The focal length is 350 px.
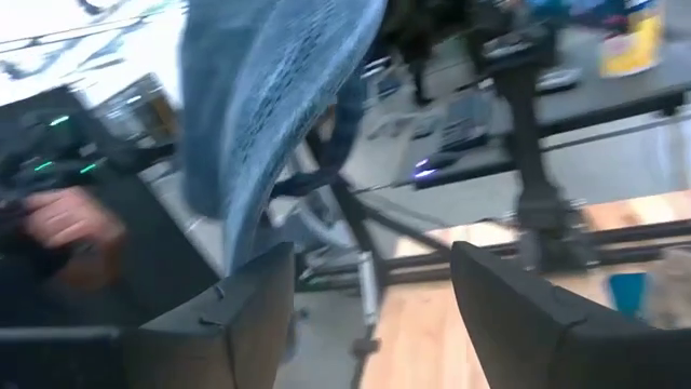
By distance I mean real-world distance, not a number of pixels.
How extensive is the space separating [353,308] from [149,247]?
6.261ft

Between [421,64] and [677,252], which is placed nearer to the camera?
[421,64]

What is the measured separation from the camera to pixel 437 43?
1.120ft

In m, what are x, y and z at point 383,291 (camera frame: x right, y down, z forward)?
(0.097, 0.225, 0.837)

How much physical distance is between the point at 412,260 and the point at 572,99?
1.981 ft

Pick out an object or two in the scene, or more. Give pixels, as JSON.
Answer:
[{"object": "cap", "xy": [271, 98]}]

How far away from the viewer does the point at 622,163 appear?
6.752 ft

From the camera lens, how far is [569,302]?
6.9 centimetres

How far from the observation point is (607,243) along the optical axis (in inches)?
26.24

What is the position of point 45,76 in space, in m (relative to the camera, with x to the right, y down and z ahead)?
(-3.333, -1.356, 3.883)

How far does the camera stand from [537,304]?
0.07 metres

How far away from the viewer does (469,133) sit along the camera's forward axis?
1137 millimetres

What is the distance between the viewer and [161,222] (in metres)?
2.32

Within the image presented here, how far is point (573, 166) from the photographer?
2.23 meters

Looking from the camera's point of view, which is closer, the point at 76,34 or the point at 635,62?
the point at 635,62

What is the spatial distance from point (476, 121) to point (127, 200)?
6.774ft

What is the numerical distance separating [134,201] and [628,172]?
2964 mm

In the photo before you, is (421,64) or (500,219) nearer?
(421,64)
